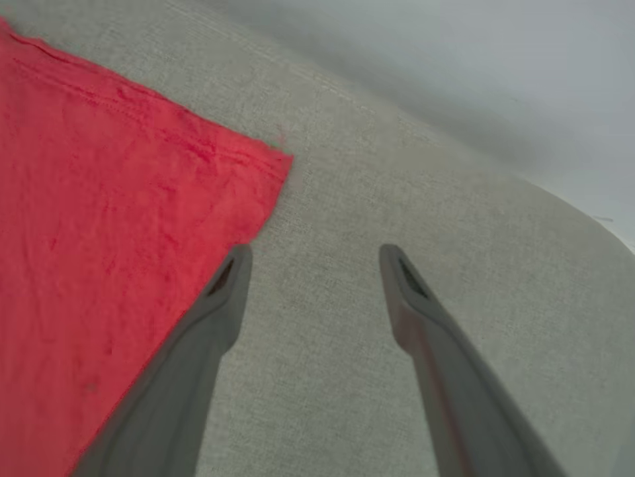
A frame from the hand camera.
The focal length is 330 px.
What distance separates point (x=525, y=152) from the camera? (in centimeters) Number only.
43.4
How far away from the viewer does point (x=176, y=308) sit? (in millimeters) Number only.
184
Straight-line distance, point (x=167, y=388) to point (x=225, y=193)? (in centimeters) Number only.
14.8
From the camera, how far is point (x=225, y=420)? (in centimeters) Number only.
18.9
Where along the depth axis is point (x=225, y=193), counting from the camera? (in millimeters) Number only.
195
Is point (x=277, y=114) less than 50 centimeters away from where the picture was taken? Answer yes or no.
Yes.
